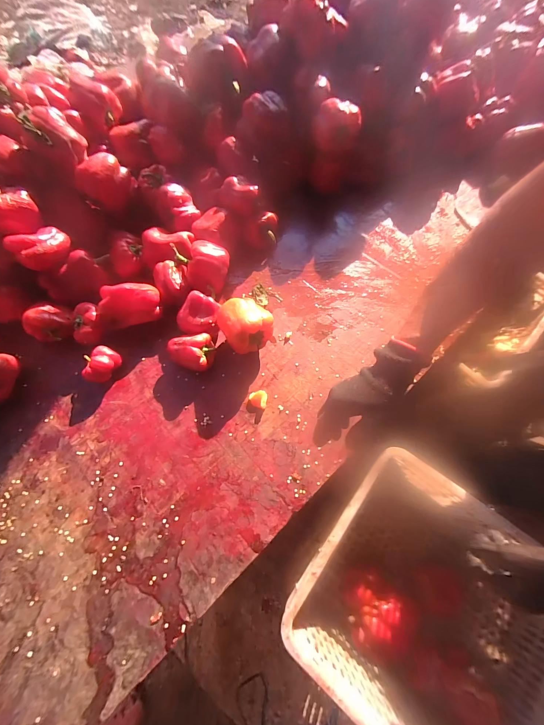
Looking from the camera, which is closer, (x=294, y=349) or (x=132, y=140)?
(x=294, y=349)

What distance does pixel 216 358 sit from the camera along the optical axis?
0.510 m

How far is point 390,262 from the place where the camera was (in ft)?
2.000

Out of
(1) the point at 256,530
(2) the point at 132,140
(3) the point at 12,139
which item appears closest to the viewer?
(1) the point at 256,530

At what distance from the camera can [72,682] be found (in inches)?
14.10

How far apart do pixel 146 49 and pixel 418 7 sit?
176.7cm

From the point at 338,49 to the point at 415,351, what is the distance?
2.308 feet

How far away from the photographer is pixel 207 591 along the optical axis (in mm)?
393

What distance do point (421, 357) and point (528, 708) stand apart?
77.0 cm

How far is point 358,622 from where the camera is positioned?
624 millimetres

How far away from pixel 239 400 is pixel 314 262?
33.5 centimetres

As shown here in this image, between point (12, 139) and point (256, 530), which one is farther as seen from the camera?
point (12, 139)

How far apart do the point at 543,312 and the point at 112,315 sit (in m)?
0.921

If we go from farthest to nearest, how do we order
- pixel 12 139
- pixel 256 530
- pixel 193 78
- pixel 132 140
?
pixel 132 140
pixel 193 78
pixel 12 139
pixel 256 530

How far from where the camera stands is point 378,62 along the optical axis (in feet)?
2.088

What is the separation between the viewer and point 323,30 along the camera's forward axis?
21.88 inches

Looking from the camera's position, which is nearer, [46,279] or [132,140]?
[46,279]

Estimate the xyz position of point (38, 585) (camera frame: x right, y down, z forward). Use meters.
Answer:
(-0.316, 0.301, 0.392)

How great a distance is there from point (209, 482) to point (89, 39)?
249.8 cm

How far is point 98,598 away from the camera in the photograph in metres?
0.389

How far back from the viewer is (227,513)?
1.405 feet

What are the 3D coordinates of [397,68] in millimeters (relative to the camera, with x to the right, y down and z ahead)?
(292, -684, 650)

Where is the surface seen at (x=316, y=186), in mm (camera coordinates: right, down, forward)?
(113, -450, 721)
